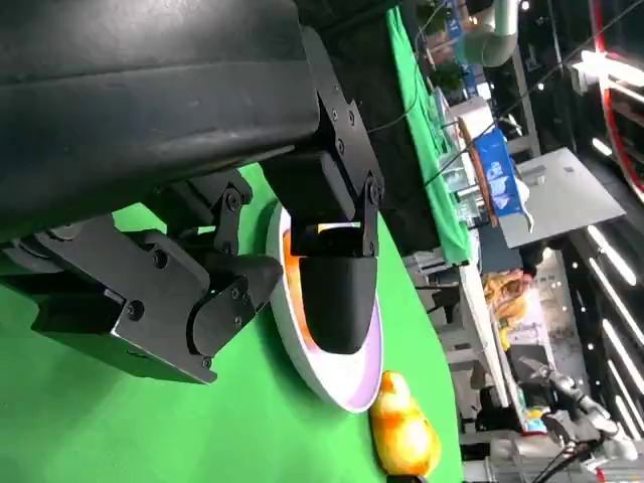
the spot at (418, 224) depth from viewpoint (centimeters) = 106.4
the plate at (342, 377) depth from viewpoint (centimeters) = 33.8
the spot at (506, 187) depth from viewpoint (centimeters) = 106.3
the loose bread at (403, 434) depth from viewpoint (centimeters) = 36.7
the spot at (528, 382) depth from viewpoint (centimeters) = 270.2
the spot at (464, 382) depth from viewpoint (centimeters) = 360.0
